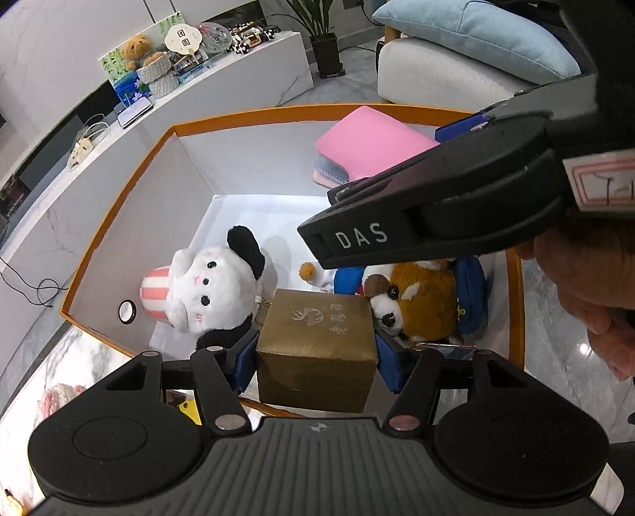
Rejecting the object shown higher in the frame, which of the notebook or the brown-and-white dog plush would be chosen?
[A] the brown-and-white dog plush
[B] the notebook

A

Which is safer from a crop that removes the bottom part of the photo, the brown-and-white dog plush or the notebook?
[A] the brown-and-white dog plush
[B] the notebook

B

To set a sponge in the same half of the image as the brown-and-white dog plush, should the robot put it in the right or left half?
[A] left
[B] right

B

